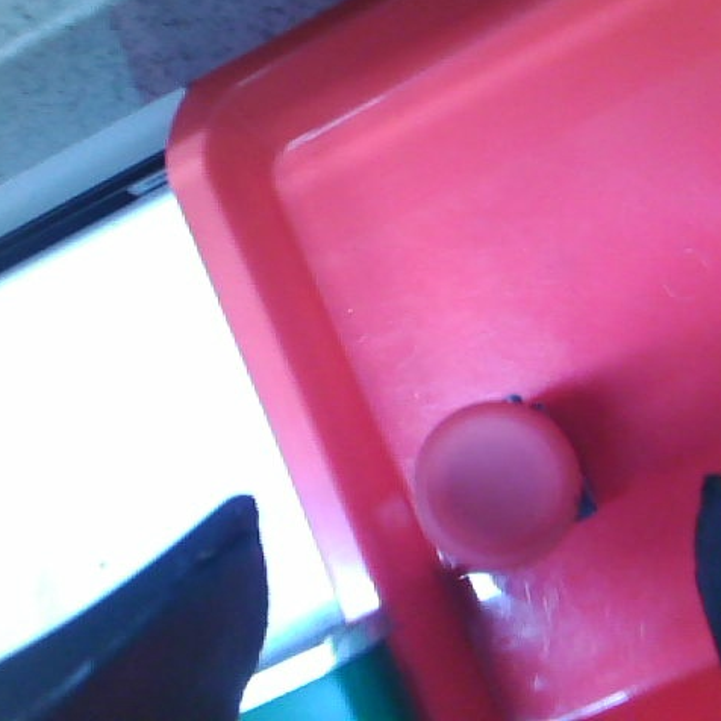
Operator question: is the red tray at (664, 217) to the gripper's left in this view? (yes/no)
no
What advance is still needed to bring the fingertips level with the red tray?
144 millimetres
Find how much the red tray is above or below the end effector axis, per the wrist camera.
23 millimetres up
